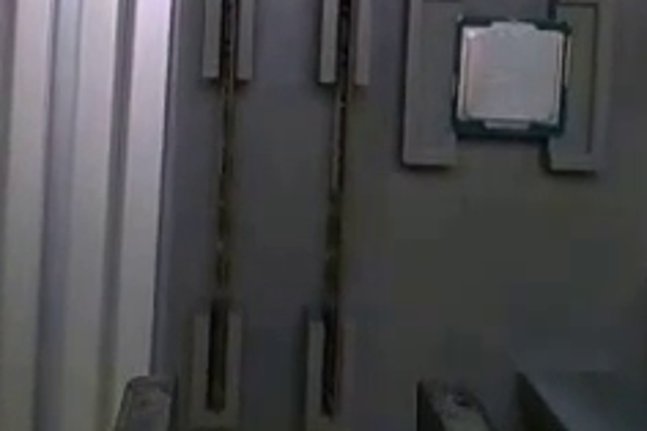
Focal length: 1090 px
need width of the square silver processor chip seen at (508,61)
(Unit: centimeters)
Somewhere near 3.3 centimetres.

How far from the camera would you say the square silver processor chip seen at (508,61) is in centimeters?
Looks like 33.8 centimetres.

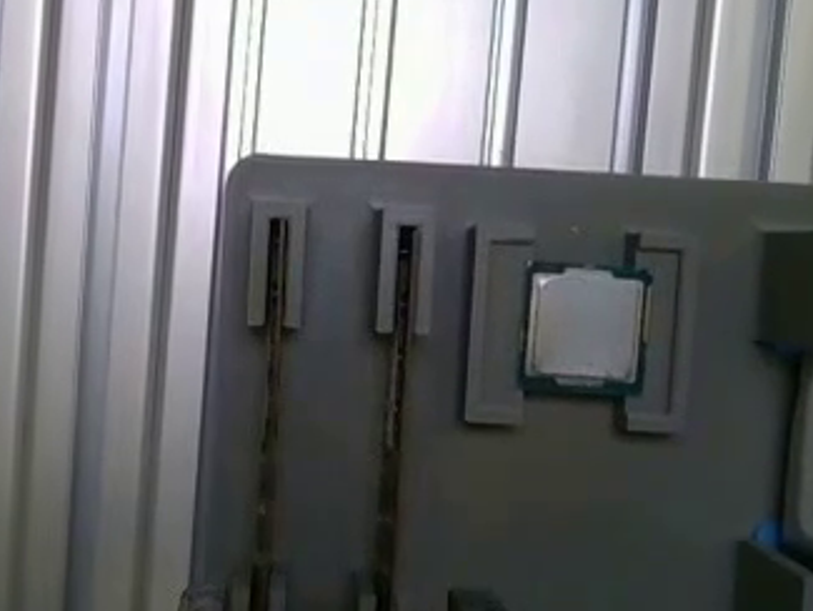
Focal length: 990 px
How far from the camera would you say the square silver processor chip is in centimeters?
Looks like 28.0 centimetres.

